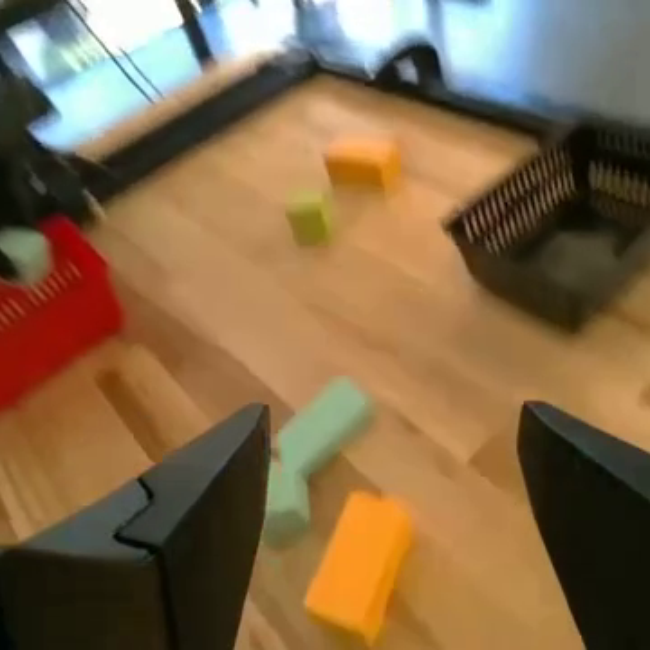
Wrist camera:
> Which should you avoid if you want the larger object, the black bin seen at x=571, y=224 or the orange block seen at x=362, y=159?
the orange block
> Which vertical line of a 3x3 composition grid lies closer to the black bin seen at x=571, y=224: right or left?
right
